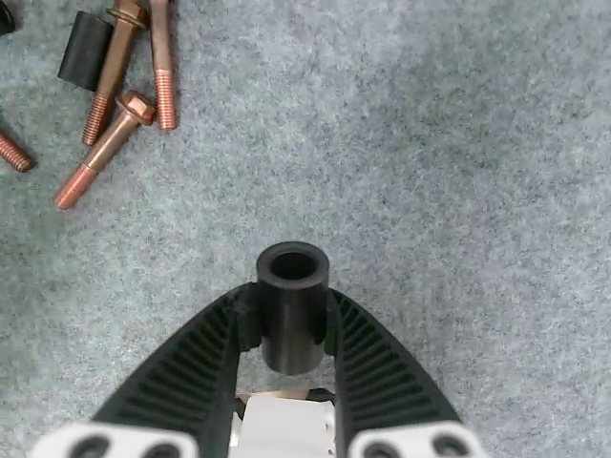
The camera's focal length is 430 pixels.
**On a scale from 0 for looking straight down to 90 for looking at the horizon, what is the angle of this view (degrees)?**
8°

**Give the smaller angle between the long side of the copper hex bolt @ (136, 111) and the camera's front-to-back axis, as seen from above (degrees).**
45°

